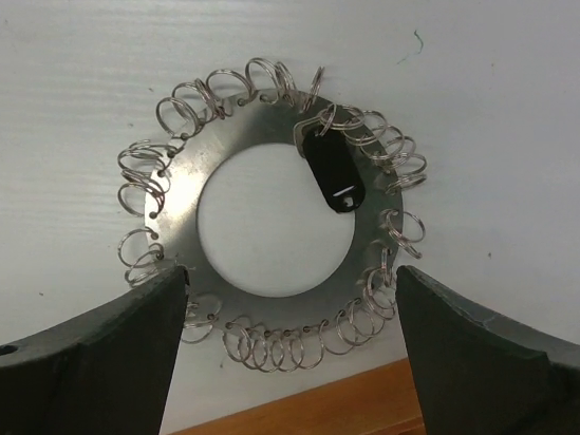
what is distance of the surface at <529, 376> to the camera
6.4 centimetres
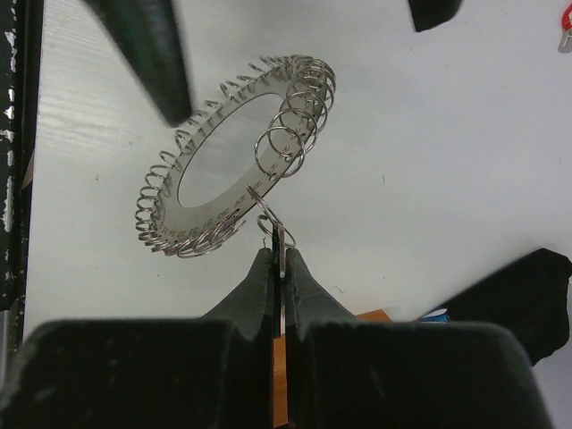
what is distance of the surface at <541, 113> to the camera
38.7 centimetres
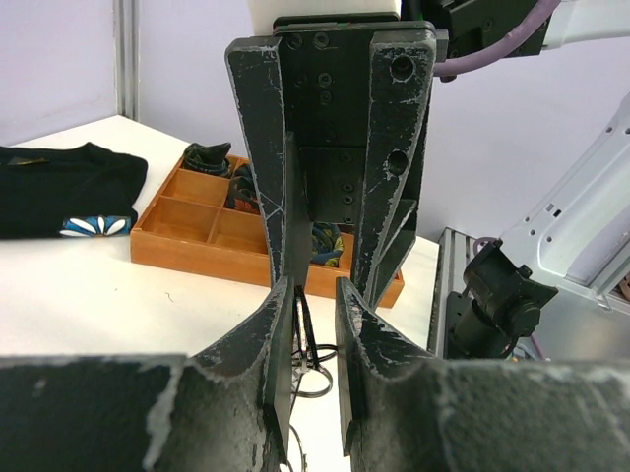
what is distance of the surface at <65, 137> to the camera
66.7 centimetres
